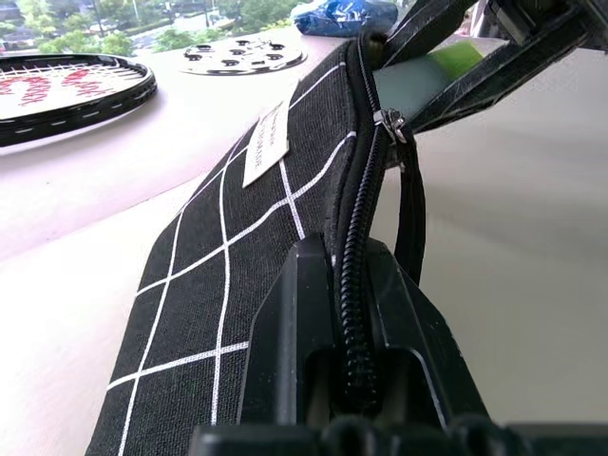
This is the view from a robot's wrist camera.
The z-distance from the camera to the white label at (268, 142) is 15.4 cm.
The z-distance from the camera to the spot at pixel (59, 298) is 16.5 cm.
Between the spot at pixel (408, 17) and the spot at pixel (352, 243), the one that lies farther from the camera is the spot at pixel (408, 17).
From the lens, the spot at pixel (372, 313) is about 6.7 cm away.
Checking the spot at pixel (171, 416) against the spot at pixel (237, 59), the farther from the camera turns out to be the spot at pixel (237, 59).
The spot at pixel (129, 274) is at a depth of 17.5 cm.
